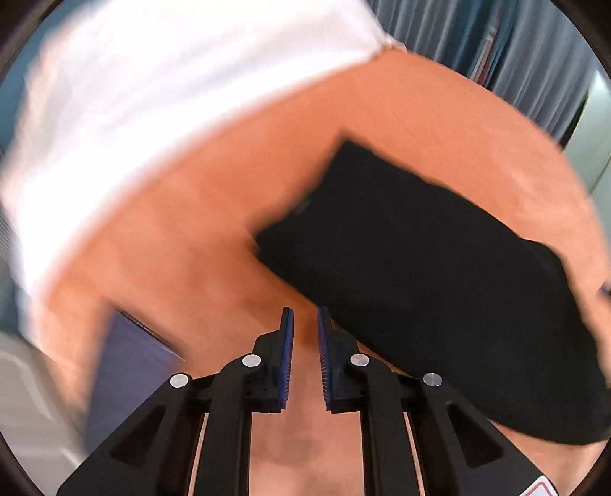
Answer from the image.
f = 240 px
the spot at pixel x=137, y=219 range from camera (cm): 20
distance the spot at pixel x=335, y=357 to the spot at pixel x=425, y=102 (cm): 58
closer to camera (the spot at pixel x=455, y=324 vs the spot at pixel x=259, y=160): spot at pixel x=455, y=324
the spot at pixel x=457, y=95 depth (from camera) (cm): 53
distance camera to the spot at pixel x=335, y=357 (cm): 8
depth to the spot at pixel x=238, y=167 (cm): 24
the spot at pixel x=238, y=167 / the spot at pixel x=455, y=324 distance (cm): 26
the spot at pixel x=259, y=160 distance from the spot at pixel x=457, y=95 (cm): 75
